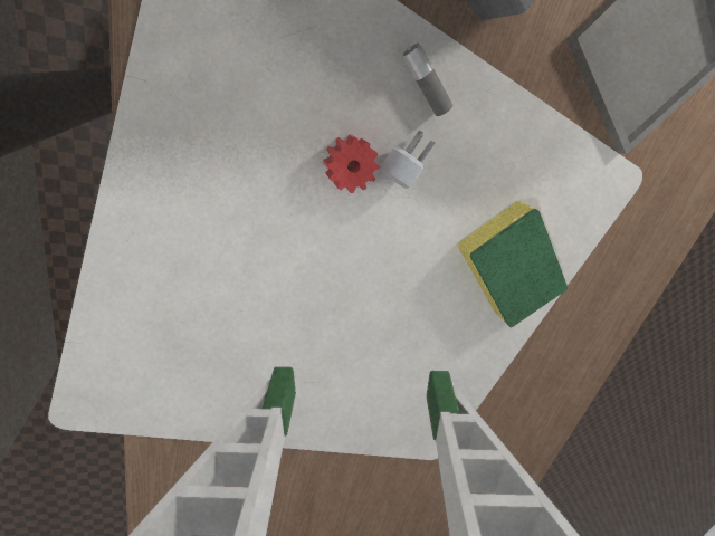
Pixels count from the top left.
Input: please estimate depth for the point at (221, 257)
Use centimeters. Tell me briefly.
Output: Close to 30.3 centimeters.
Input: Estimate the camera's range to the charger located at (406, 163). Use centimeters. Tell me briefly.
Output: 27.9 centimeters.
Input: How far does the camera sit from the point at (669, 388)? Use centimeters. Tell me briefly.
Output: I'd estimate 215.5 centimeters.
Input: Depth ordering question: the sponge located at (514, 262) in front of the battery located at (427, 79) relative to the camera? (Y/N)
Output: N
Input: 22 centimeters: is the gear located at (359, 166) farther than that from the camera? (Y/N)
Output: Y
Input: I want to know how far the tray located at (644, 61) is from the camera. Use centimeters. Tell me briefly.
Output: 32.0 centimeters, roughly.
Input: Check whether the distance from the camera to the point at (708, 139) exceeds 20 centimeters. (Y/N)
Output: Y
